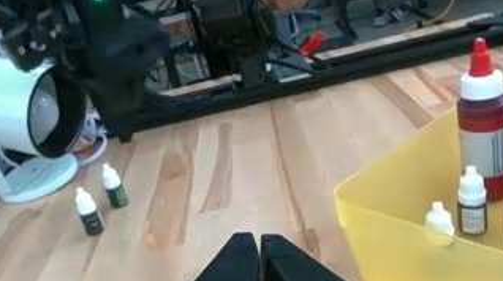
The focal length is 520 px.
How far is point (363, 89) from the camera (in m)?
0.679
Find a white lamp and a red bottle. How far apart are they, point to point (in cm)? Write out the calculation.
White lamp: pixel (7, 106), depth ≈ 54.5 cm
Red bottle: pixel (484, 104), depth ≈ 35.3 cm
Gap in the image plane ≈ 40.8 cm
Depth gap = 54.5 − 35.3 = 19.2 cm
Straight-line distance = √(gap in the image plane² + depth gap²) = √(40.8² + 19.2²) = 45.1 cm
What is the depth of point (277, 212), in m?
0.455
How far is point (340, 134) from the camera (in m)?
0.566
